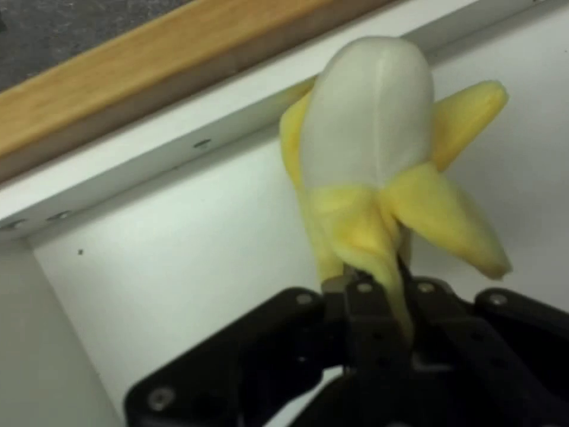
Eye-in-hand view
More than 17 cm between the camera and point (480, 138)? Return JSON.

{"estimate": true}

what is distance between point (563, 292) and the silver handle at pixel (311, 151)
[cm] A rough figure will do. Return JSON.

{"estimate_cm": null}

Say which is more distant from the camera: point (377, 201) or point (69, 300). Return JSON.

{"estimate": "point (69, 300)"}

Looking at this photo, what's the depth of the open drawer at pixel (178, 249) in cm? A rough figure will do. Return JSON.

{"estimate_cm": 27}

